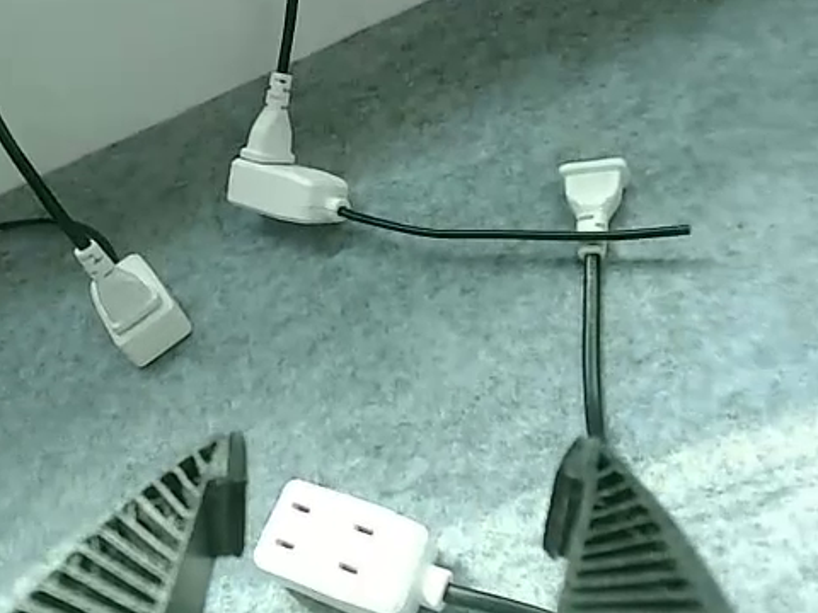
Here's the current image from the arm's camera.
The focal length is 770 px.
Give me the width of the outlet block, please. Answer: 0.031m.
The outlet block or the white adapter: which one is farther away from the camera? Answer: The white adapter.
How long is it, the outlet block? Answer: 0.050m.
What depth would a depth sensor at the camera report for the single socket? Answer: 0.312m.
How far is the white adapter at (285,188) to the loose plug at (593,188)? Answer: 0.119m.
Judging from the image, how far is the single socket at (138,309) from the outlet block at (345,550)? Answer: 0.140m.
Range to the loose plug? Answer: 0.275m.
